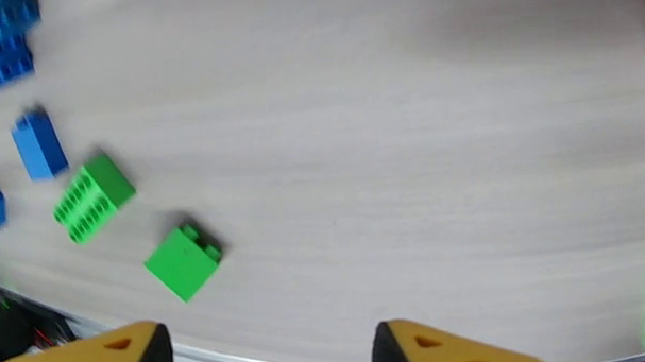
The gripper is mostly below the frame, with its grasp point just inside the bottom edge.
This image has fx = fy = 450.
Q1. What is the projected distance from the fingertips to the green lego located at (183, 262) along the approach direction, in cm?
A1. Something like 10.7 centimeters.

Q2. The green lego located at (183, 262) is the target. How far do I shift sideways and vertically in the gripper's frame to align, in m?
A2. Shift 0.052 meters to the left and 0.082 meters down.

